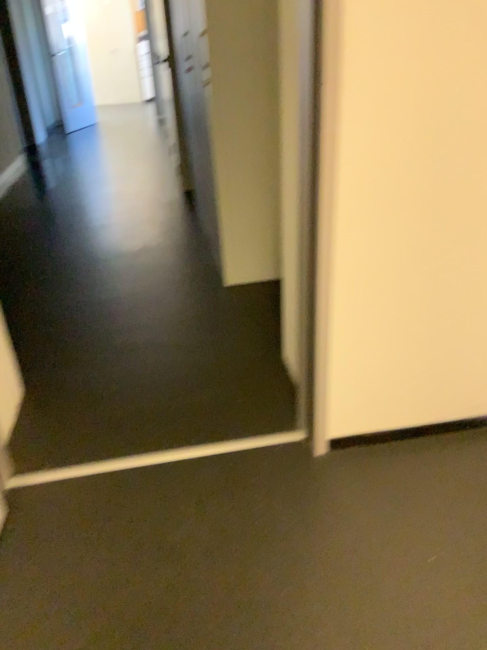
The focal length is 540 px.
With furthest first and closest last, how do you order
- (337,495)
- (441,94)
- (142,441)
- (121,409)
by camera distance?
(121,409), (142,441), (337,495), (441,94)

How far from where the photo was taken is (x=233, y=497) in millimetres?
1520

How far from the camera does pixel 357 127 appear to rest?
1232mm

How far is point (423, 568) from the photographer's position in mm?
1286

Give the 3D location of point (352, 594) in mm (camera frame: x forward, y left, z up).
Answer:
(1238, -252, -630)

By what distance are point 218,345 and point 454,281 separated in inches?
42.1

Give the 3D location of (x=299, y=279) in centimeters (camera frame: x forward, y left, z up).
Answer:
(149, -16, 11)

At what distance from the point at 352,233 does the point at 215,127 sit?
1.31 metres

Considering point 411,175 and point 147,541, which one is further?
point 147,541

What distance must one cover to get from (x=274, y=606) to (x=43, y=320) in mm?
1821

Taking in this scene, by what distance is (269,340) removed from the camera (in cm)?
229

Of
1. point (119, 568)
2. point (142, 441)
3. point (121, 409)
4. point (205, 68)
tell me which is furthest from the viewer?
point (205, 68)

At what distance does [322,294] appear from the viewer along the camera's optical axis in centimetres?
141

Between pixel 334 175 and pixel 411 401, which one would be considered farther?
pixel 411 401

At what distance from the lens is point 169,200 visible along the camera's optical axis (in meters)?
4.27

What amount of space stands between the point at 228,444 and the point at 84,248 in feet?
7.07

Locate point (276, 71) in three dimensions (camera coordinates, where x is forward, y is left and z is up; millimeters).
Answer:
(2256, -142, 1026)

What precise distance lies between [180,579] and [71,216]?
337cm

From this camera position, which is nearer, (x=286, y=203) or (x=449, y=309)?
(x=449, y=309)

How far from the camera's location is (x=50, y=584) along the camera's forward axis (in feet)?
4.28

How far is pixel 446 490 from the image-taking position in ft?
4.94

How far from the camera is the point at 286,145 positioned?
1.64 meters

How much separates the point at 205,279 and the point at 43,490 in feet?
5.08
